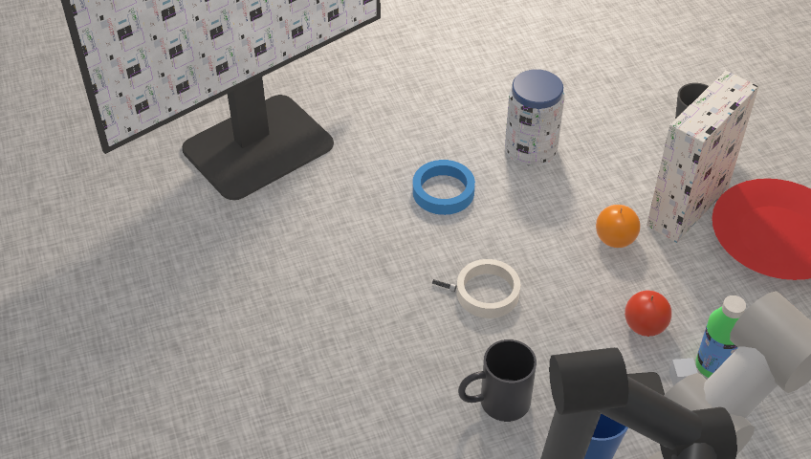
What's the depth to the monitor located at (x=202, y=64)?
Around 5.9 feet.
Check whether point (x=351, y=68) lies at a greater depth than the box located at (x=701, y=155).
Yes
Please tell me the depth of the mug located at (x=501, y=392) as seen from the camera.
5.2 feet or so.
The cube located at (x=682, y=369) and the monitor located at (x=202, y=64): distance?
It comes to 2.8 feet.
